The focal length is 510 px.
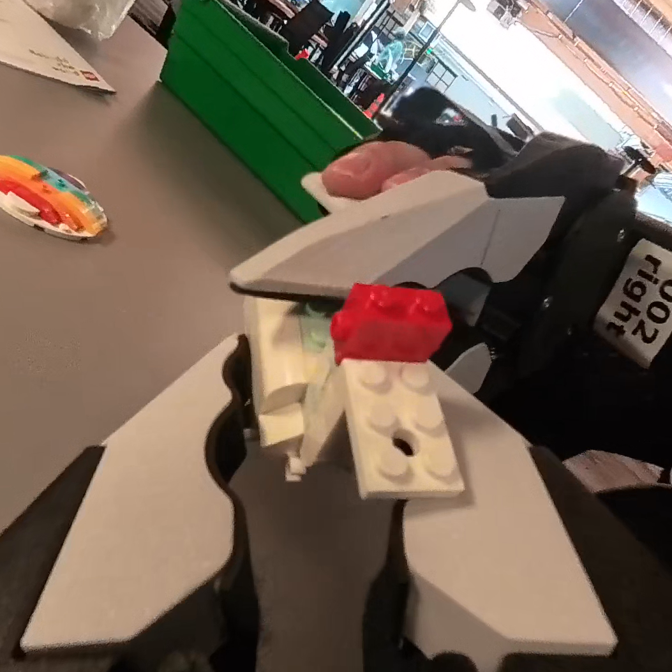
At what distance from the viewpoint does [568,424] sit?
13.17 inches

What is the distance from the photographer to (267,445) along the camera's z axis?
0.345 feet

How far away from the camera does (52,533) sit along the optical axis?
0.072 metres

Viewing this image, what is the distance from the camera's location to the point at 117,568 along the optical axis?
6.7cm

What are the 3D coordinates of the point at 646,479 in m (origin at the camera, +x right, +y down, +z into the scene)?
(0.247, 0.118, 0.403)

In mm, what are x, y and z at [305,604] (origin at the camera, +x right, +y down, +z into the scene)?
(-12, 110, 196)

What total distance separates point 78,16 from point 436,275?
523 mm

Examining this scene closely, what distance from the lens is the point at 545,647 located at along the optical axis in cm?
5.9

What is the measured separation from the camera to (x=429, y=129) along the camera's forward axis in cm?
18.9

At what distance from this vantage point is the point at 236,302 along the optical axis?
345 millimetres

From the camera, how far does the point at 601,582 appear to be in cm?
6.7

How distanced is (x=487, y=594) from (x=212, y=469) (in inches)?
1.87

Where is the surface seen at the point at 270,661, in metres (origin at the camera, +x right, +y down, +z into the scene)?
(-0.023, 0.116, 0.168)

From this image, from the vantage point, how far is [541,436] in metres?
0.350
